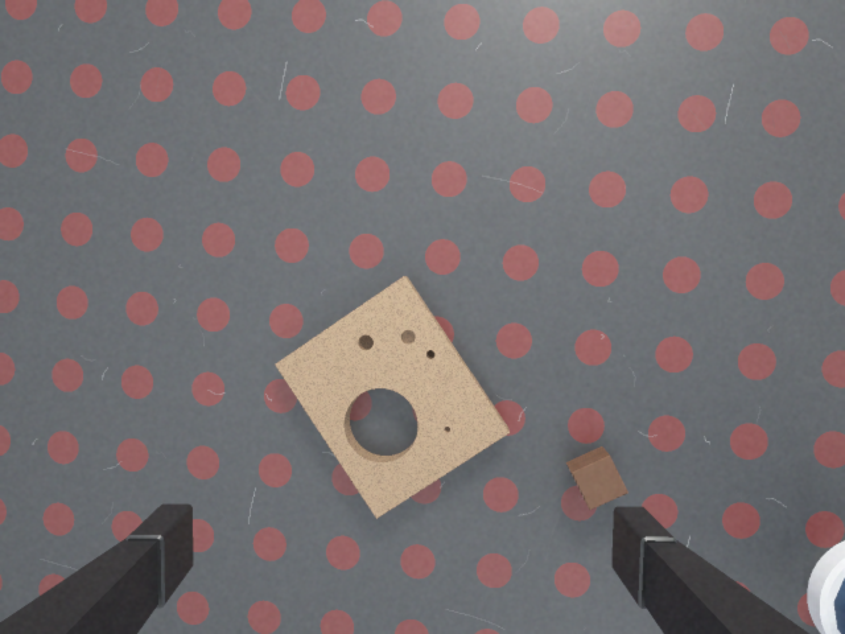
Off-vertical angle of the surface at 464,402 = 90 degrees
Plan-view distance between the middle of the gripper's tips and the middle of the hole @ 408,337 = 4.5 cm
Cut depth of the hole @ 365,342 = 1.0 cm
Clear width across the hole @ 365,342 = 1.1 cm
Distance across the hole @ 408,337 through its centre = 1.1 cm
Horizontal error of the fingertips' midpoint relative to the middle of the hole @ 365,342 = 7.0 cm
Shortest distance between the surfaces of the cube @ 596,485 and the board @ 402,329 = 4.9 cm
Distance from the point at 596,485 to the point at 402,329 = 17.5 cm
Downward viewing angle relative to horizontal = 85 degrees
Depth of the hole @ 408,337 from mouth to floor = 0.5 cm
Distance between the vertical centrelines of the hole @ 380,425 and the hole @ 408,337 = 6.8 cm
